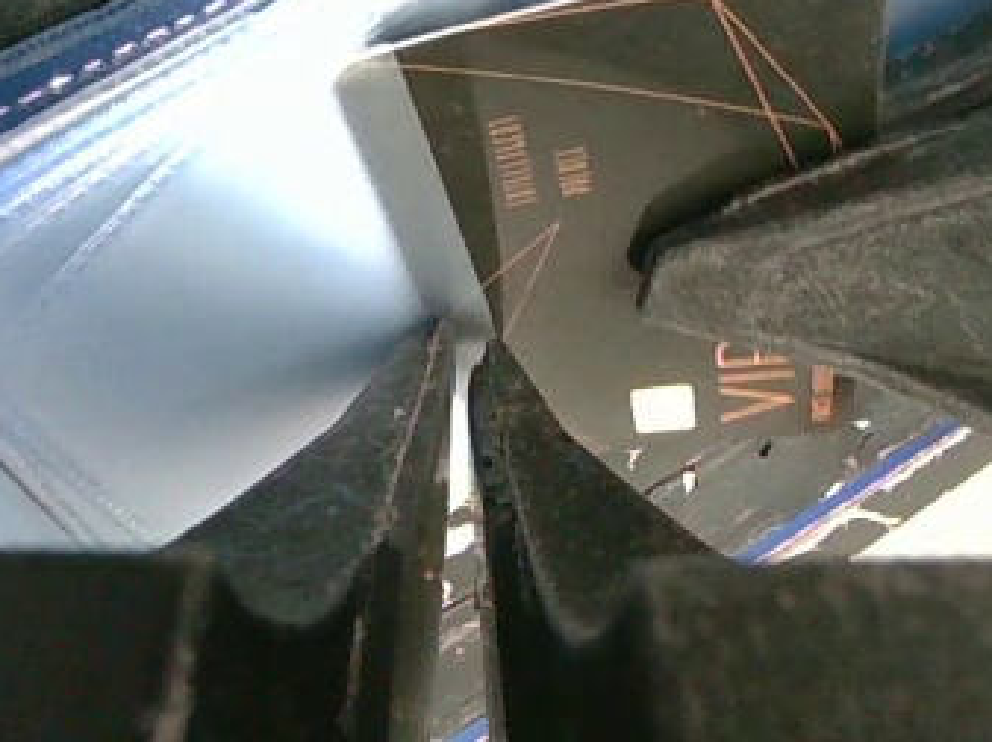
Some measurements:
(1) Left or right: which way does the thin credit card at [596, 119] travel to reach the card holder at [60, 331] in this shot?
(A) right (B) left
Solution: (B) left
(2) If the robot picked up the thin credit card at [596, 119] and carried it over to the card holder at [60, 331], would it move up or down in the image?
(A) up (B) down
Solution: (B) down
